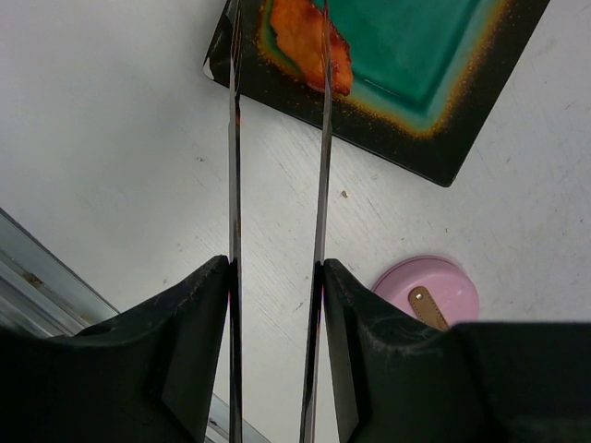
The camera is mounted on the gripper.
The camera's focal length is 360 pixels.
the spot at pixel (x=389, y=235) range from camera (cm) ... 32.3
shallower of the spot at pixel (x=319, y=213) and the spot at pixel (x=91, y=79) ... spot at pixel (x=91, y=79)
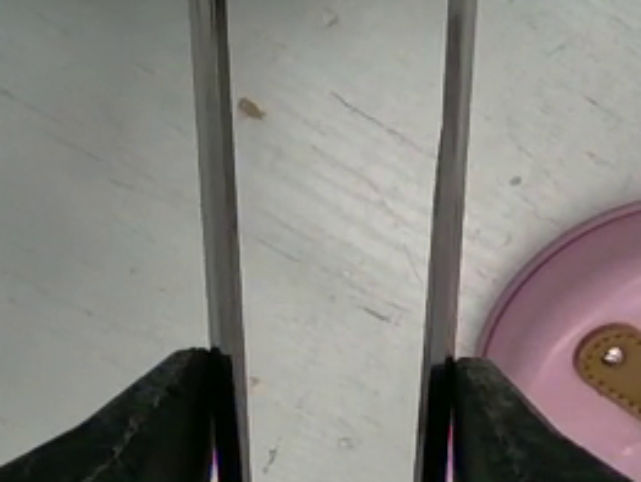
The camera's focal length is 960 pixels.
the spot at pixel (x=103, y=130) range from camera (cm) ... 24.3
